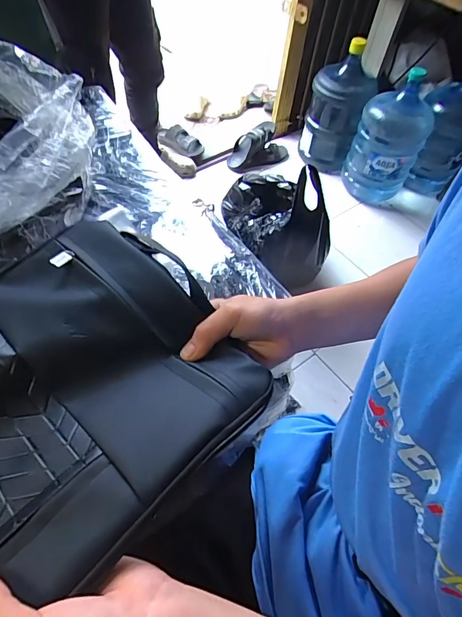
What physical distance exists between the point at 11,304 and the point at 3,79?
502mm

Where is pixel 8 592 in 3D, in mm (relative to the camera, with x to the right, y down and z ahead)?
(-123, 157, 215)

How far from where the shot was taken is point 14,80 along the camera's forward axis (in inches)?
24.80

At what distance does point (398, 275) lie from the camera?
417 millimetres

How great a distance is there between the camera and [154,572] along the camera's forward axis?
24.2 centimetres

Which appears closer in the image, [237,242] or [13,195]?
[13,195]

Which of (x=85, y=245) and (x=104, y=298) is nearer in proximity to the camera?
(x=104, y=298)

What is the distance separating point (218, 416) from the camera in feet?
0.94

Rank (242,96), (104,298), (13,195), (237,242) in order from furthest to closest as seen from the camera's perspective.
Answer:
1. (242,96)
2. (237,242)
3. (13,195)
4. (104,298)

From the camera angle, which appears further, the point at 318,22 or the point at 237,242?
the point at 318,22

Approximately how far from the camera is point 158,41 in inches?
51.13

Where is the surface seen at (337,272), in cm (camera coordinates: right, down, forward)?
(42.5, -14.3, 155.0)

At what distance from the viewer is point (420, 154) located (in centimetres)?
158.6

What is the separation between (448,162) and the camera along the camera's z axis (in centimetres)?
160.4

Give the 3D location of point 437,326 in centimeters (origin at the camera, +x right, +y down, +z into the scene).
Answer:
(12.1, 1.1, 22.8)

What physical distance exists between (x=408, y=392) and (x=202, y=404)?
0.14 metres

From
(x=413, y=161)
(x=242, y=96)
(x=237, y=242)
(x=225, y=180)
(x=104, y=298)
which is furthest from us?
(x=242, y=96)

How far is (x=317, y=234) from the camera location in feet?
4.20

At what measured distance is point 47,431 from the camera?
0.30 metres

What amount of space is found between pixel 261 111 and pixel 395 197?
0.90 meters

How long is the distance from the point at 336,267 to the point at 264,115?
108.7 cm

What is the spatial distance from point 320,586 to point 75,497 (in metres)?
0.25

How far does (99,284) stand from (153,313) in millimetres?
54
